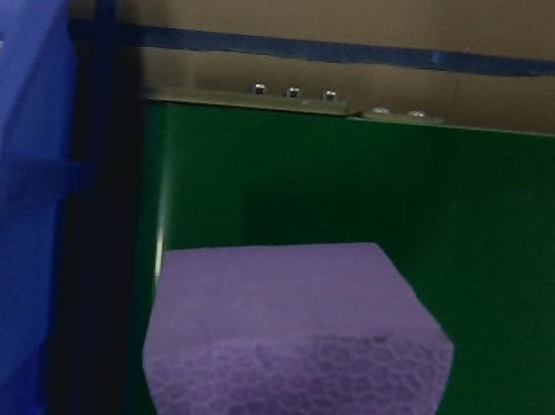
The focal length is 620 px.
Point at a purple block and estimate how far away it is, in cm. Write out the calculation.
Position in the image: (296, 362)
Edge pixels: (152, 394), (441, 394)
Size in the image = 441 - 152 = 289 px
Physical size ~ 6.2 cm
Distance = focal length * physical size / size in the image = 620 * 6.2 / 289 = 13.3 cm
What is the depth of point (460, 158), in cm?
23.2
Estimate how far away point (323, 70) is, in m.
0.303
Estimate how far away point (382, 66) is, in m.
0.303
